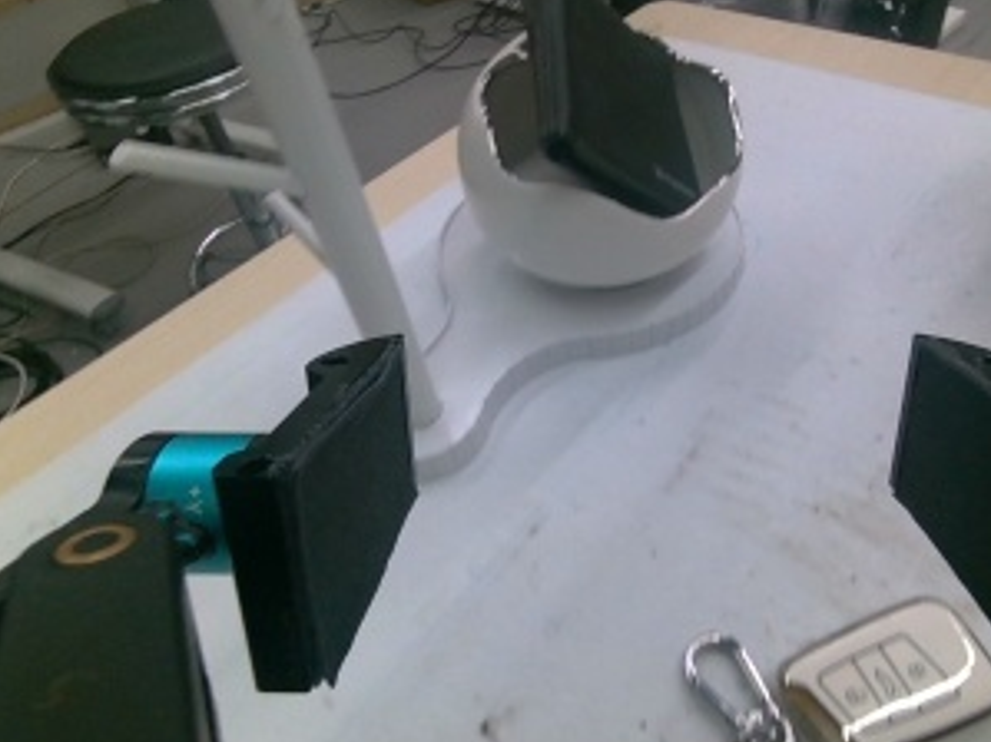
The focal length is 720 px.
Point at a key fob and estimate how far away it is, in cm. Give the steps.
Location: (896, 680)
Edge pixels: (797, 728), (977, 643)
Apparent size = sqrt((977 - 797)^2 + (728 - 643)^2) = 199 px
Actual size: about 6.5 cm
Distance from the camera = focal length * actual size / apparent size = 720 * 6.5 / 199 = 23.5 cm
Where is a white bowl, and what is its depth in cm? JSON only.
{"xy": [561, 230], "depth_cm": 30.9}
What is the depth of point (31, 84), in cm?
144.5
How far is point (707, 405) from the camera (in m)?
0.326
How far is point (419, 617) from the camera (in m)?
0.268
